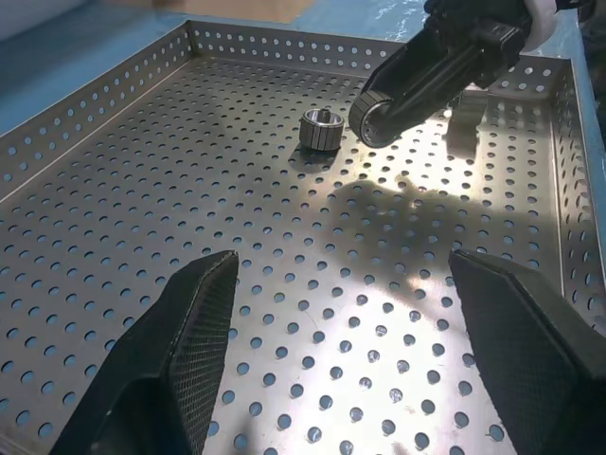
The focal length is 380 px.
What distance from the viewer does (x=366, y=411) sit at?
0.171m

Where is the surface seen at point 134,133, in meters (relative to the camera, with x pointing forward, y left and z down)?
(0.340, 0.155, -0.088)

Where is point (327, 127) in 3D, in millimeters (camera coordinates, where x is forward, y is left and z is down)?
(290, -17, -79)

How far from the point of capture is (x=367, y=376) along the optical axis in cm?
18.1

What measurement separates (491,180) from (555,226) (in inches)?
2.09

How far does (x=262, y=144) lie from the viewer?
320 mm

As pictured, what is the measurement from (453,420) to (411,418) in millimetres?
18

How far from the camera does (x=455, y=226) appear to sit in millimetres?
245

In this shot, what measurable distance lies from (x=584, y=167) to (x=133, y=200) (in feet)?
1.024

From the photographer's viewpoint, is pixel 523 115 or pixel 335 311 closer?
pixel 335 311

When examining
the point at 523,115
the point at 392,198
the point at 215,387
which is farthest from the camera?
the point at 523,115

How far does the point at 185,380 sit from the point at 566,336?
0.215ft

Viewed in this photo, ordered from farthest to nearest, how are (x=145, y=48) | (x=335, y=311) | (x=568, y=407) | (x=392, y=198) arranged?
(x=145, y=48) → (x=392, y=198) → (x=335, y=311) → (x=568, y=407)

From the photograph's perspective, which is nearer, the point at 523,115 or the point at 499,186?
the point at 499,186

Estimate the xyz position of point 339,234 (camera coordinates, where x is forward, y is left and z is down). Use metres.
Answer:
(0.246, -0.023, 0.003)

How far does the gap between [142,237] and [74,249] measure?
47 mm

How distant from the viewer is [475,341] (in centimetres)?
9.0

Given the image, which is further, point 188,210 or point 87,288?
point 188,210

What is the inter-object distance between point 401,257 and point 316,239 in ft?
0.176

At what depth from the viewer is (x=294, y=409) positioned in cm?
17.3

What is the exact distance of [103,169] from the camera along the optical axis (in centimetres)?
30.9

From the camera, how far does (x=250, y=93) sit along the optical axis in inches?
14.93

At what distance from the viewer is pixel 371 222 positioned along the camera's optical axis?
0.251 meters
